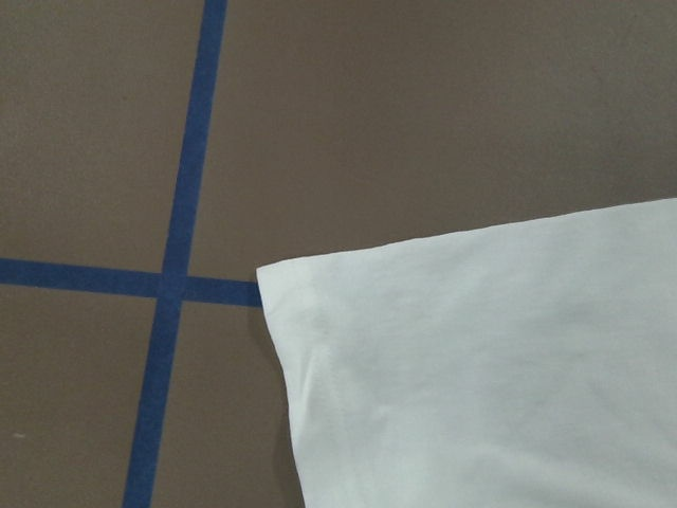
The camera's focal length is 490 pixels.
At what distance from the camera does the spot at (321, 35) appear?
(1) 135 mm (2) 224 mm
2
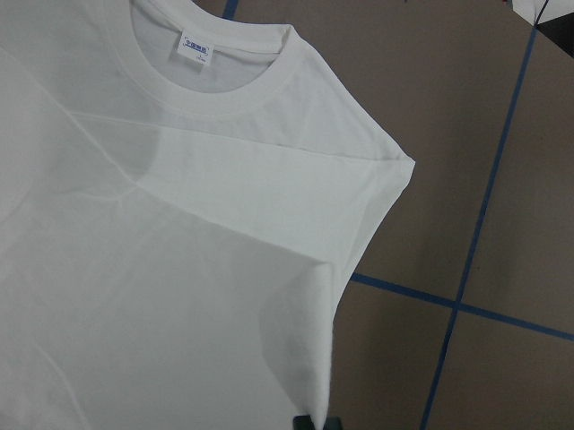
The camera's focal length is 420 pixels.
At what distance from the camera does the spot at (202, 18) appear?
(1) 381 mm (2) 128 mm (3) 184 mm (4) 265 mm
1
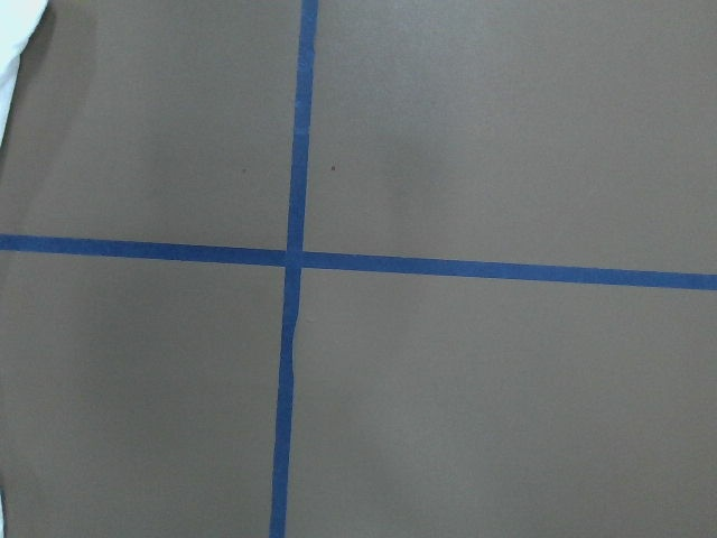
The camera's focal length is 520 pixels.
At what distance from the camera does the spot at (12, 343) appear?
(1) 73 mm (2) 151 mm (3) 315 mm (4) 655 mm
3
